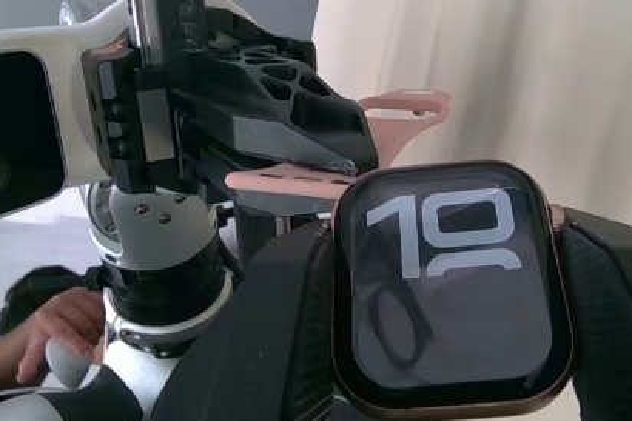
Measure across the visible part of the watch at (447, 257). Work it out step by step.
Real size ≈ 3.9 cm
Edge pixels: (442, 164), (457, 418)
Apparent size = √((457 - 442)² + (418 - 164)²) = 254 px
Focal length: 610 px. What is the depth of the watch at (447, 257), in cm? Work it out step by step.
Distance from the camera = focal length · real size / apparent size = 610 · 3.9 / 254 = 9.4 cm
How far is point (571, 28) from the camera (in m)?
0.229
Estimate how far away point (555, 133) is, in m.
0.230
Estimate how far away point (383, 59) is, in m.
0.437
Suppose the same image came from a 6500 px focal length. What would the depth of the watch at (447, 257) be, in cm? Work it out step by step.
Distance from the camera = focal length · real size / apparent size = 6500 · 3.9 / 254 = 99.8 cm
